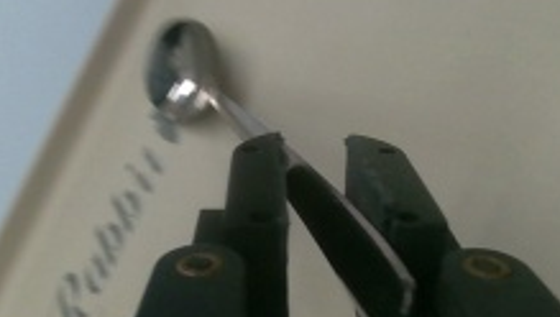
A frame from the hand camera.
### Find how much deeper the spoon near [182, 83] is than the point at [482, 282] in this image.
122 mm farther.

### So how far is the point at [164, 300] from the point at [338, 1]?
I get 142 mm.

